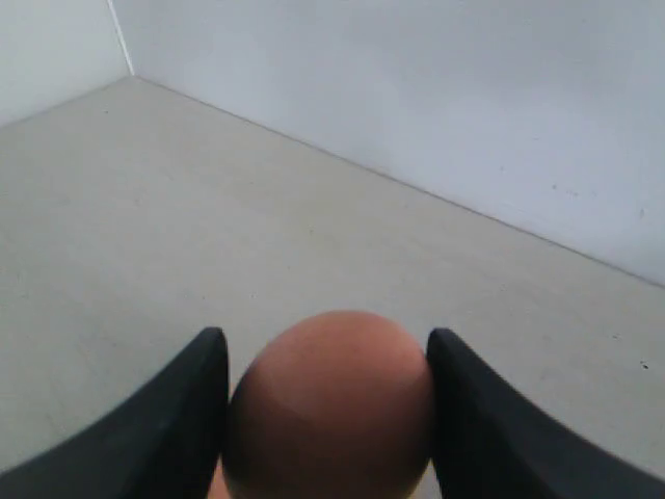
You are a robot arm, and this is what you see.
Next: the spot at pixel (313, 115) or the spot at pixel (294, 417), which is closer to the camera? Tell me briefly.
It's the spot at pixel (294, 417).
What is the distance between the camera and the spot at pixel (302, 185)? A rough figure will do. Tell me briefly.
It's 46cm away.
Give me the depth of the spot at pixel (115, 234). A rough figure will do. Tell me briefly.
42cm from the camera.
